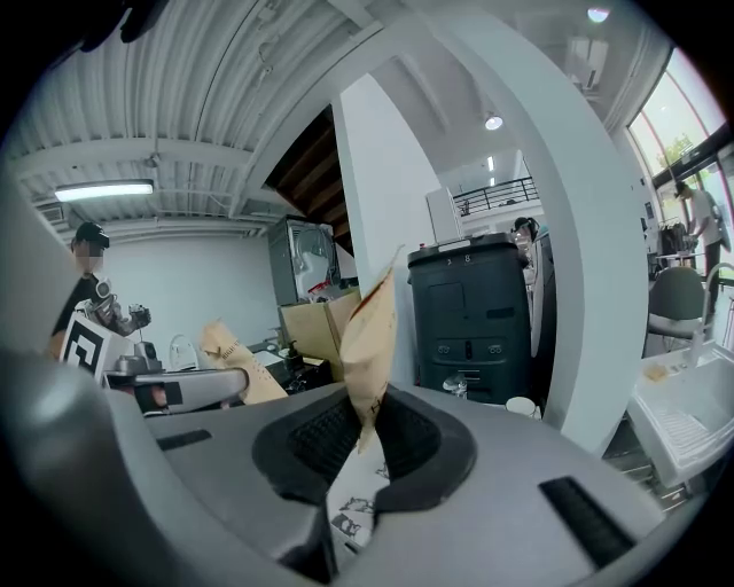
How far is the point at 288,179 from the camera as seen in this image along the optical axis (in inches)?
69.49

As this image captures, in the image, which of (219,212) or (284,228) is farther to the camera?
(219,212)

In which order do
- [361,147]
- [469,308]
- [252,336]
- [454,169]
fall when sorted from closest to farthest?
[469,308], [361,147], [252,336], [454,169]

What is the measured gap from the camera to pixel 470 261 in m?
0.660

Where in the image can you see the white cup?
[522,407]

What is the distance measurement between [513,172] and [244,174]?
653.4 cm

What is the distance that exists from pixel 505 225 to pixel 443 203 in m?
4.039

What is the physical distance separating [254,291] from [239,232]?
112.6cm

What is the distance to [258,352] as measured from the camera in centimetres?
115.6

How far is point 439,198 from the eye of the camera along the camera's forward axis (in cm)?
178.2

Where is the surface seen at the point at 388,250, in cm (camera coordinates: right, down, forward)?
(10.8, -26.7, 102.0)

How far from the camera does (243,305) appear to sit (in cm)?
270.0

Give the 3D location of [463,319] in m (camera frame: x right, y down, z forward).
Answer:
(0.409, 0.108, 0.699)

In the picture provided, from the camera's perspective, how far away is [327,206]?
7.014 ft

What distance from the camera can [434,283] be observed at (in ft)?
2.504

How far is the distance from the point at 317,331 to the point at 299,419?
0.869m

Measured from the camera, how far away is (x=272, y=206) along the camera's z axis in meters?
2.394

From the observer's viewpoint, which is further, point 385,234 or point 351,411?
point 385,234
